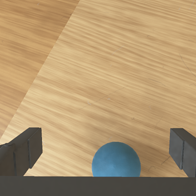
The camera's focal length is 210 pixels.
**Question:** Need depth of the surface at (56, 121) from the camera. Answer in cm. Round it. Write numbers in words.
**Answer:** Twenty-one centimetres.

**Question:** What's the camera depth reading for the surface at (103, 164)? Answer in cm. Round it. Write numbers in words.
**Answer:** Sixteen centimetres.

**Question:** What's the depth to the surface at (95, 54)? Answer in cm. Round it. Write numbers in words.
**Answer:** Twenty-three centimetres.

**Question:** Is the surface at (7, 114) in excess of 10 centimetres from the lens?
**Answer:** Yes.

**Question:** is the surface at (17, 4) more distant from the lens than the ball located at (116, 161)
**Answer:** Yes.

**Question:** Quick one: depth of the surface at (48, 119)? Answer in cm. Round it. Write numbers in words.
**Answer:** Twenty-one centimetres.

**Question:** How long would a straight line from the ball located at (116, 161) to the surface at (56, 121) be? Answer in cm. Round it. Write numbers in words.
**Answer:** Eight centimetres.

